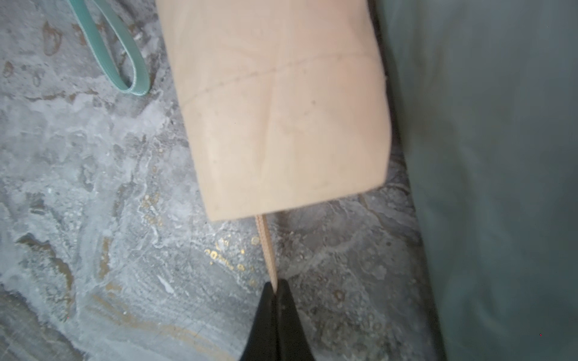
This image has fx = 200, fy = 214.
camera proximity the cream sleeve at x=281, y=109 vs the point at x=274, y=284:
The cream sleeve at x=281, y=109.
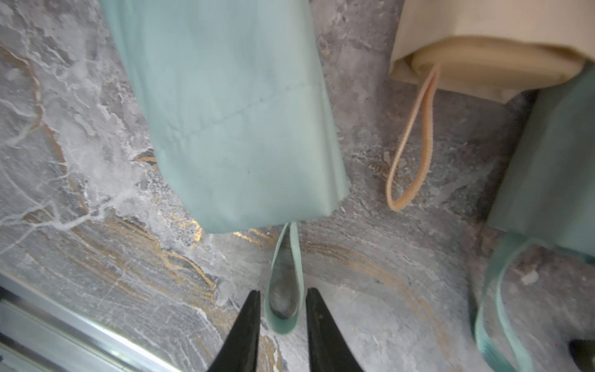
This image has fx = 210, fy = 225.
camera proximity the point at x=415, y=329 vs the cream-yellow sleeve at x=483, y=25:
The cream-yellow sleeve at x=483, y=25.
